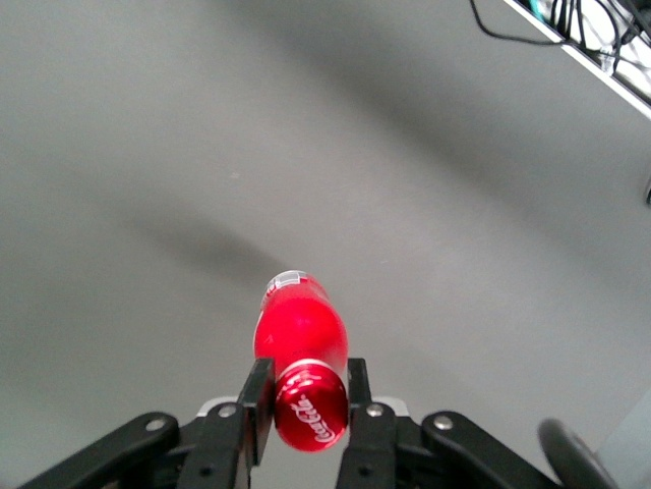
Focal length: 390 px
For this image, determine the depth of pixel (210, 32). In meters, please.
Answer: 0.460 m.
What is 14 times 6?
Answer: 84
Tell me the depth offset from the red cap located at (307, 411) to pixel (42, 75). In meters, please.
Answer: 0.331 m.
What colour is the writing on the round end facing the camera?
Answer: White
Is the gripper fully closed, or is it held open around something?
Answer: Held open around something
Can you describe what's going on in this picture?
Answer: A black two-fingered gripper at the bottom of the view has a red bottle between its fingers, with the capped end toward the camera. Behind it is a plain grey surface with soft shadows, and some dark cables show in the top right corner.
